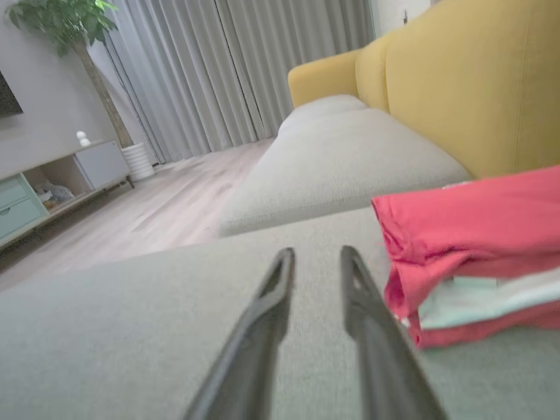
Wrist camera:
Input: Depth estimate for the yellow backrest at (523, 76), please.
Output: 1.3 ft from the camera.
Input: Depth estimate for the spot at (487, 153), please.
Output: 1.7 ft from the camera.
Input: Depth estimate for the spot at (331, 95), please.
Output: 8.5 ft from the camera.
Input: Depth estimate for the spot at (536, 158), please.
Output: 1.4 ft from the camera.
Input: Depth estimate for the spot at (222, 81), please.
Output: 11.6 ft from the camera.
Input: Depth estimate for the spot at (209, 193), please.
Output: 6.9 ft from the camera.
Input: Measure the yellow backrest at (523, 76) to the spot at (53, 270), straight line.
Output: That's roughly 6.6 ft.
